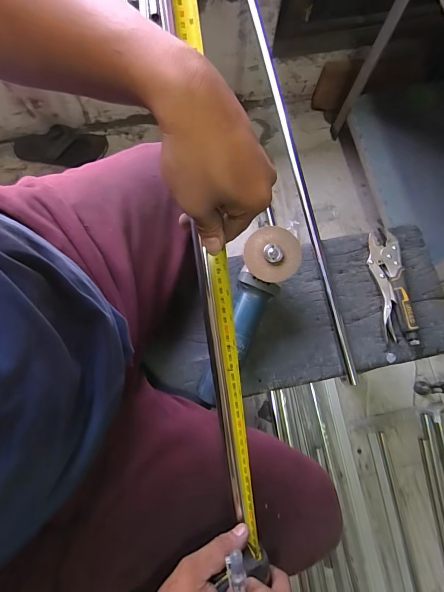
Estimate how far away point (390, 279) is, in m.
0.589
